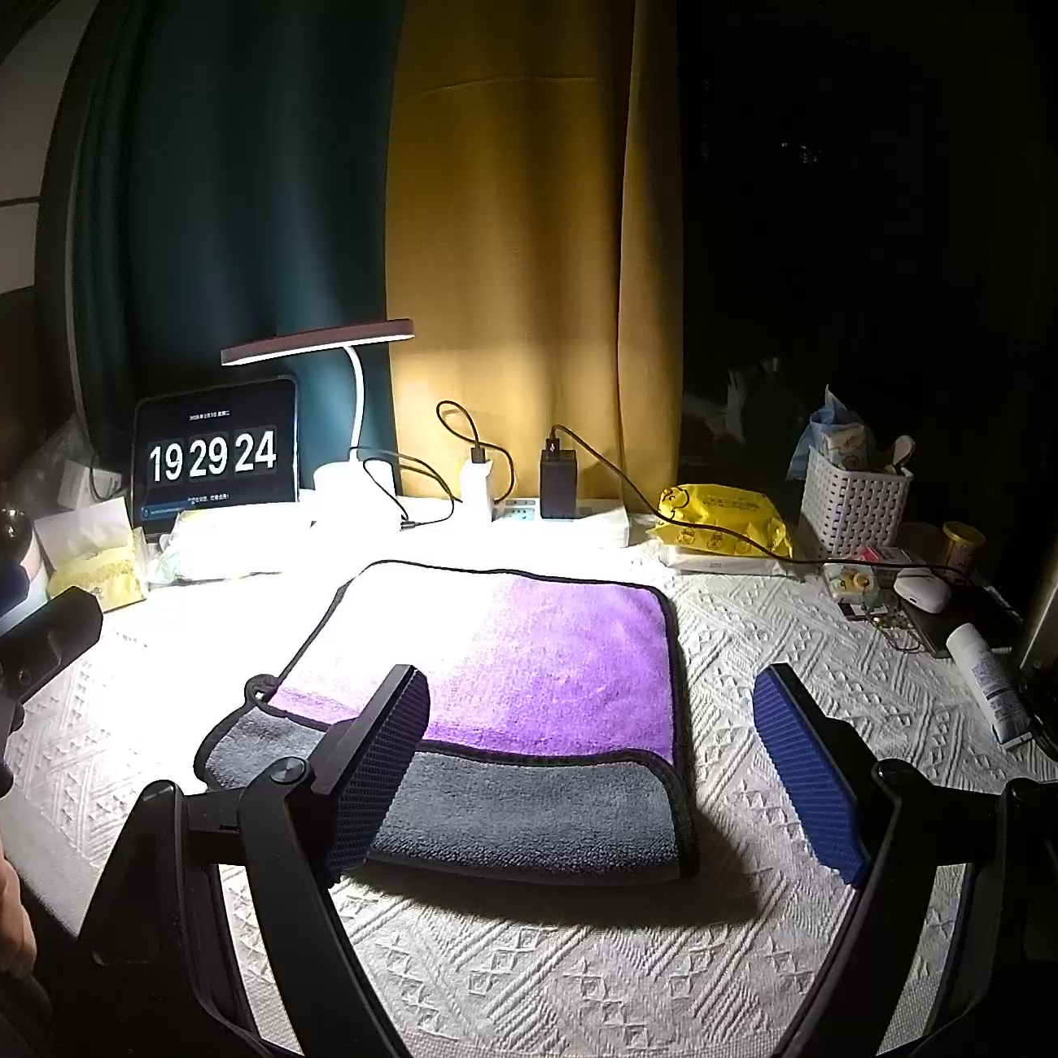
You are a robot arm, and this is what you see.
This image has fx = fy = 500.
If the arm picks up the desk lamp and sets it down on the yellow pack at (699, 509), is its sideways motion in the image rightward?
yes
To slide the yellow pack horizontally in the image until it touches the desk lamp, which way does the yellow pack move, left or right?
left
